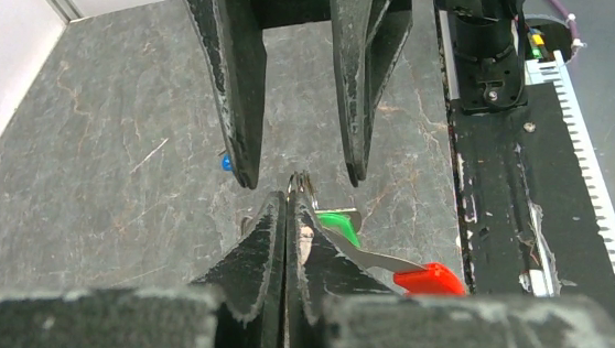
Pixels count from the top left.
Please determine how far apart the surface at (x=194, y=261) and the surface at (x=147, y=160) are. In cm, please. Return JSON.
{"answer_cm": 18.3}
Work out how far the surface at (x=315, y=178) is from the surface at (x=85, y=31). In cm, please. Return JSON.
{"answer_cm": 62.2}
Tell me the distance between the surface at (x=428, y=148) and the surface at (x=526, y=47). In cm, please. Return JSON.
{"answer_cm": 18.6}
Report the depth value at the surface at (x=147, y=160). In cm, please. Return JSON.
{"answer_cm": 63.7}
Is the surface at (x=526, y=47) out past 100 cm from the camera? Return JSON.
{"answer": false}
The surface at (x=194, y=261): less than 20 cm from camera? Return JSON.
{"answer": false}
